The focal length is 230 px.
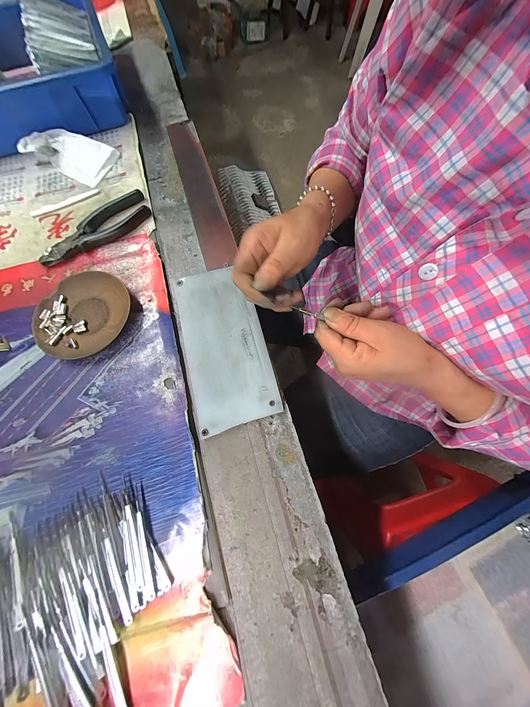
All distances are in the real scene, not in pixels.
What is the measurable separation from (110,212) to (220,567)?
457 millimetres

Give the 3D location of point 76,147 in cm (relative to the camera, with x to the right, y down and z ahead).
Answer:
(-29.8, -32.7, 36.1)

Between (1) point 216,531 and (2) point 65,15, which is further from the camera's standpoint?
(2) point 65,15

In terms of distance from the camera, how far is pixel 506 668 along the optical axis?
0.986 ft

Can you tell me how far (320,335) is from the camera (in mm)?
229

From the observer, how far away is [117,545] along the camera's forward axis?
21.1 cm

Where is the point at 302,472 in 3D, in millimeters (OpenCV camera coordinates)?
(39, 123, 234)

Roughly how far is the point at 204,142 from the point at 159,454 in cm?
167.4

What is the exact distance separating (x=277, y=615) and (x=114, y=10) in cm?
114.9

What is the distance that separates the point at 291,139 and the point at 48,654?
6.409 feet

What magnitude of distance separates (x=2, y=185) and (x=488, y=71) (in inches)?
23.87

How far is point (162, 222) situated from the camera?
33.7cm

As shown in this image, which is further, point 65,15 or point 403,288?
point 65,15

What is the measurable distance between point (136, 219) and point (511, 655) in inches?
30.96

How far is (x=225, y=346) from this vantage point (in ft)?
0.888

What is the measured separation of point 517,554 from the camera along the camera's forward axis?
338 mm

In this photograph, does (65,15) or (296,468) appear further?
(65,15)

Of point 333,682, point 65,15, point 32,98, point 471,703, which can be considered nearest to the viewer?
point 333,682

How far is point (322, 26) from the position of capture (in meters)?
1.592

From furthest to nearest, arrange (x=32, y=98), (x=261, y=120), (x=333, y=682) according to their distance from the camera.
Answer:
(x=261, y=120)
(x=32, y=98)
(x=333, y=682)

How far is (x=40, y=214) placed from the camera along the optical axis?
343mm

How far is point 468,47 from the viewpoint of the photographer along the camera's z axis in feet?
0.498

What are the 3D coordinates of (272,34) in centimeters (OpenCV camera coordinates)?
(5.4, -228.0, 162.7)
